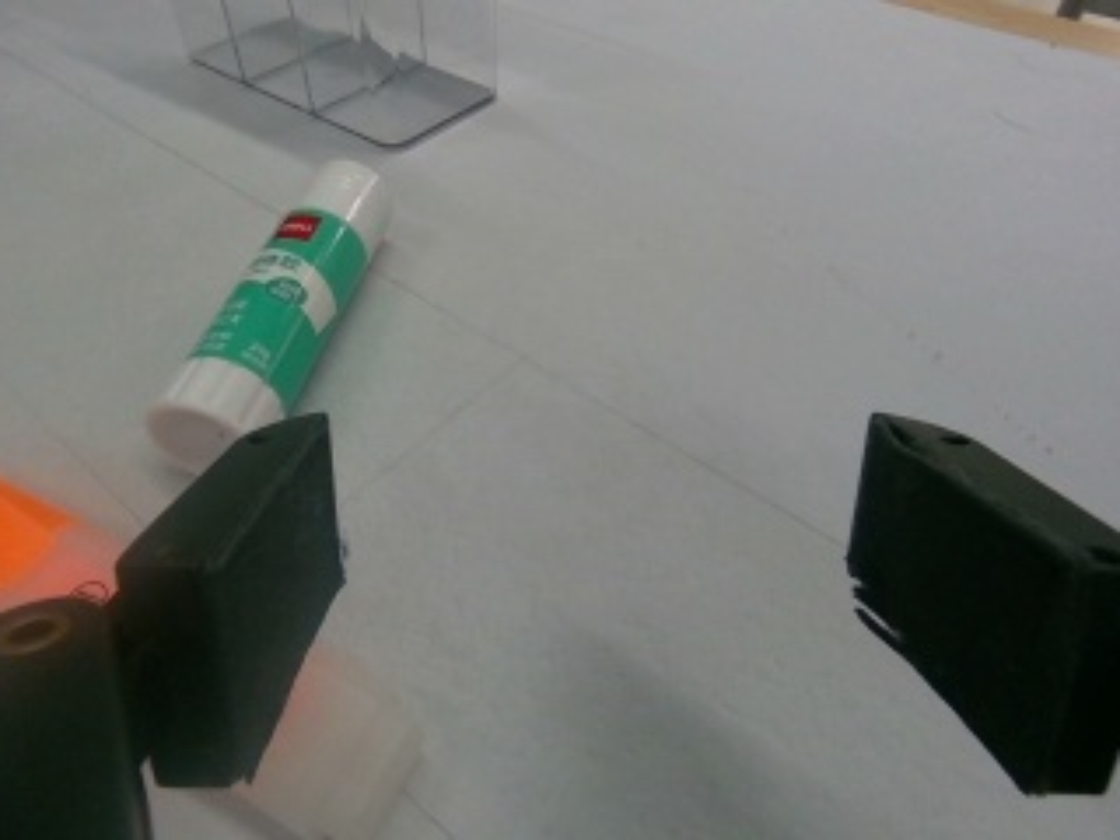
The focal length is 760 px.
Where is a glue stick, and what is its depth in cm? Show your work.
Location: (232, 393)
Opposite edges: (236, 291), (320, 348)
Apparent span = sqrt((320 - 236)^2 + (348 - 291)^2) = 102 px
Actual span ≈ 2.3 cm
Distance from the camera = focal length * actual span / apparent span = 760 * 2.3 / 102 = 17.1 cm
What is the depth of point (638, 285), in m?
0.217
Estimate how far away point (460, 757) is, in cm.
13.2
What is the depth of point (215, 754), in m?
0.069
